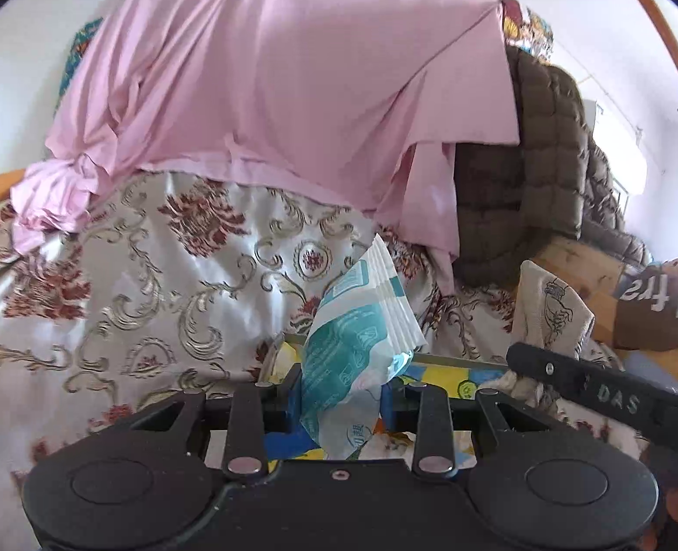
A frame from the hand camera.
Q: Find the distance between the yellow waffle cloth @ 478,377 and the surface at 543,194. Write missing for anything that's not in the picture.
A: missing
